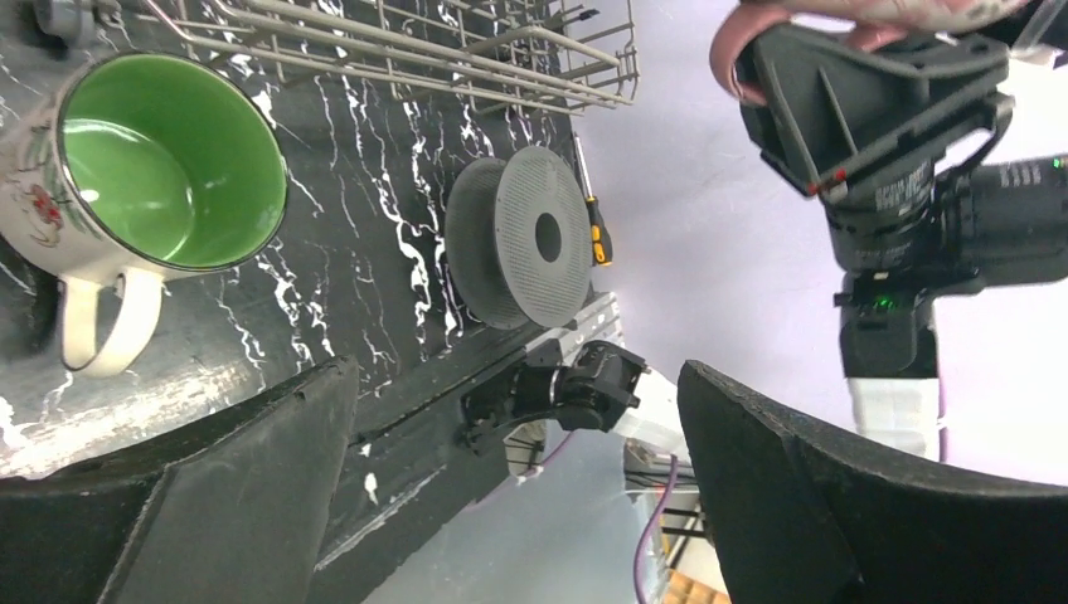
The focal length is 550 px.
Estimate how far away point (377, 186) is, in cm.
48.7
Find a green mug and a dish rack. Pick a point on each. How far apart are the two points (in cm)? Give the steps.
Green mug: pixel (142, 162), depth ≈ 32.0 cm
Dish rack: pixel (339, 43), depth ≈ 29.3 cm
Difference across the image ≈ 13.9 cm
Depth difference = 32.0 − 29.3 = 2.7 cm
Total distance = √(difference across the image² + depth difference²) = √(13.9² + 2.7²) = 14.2 cm
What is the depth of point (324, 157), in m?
0.441
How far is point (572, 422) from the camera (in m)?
0.565
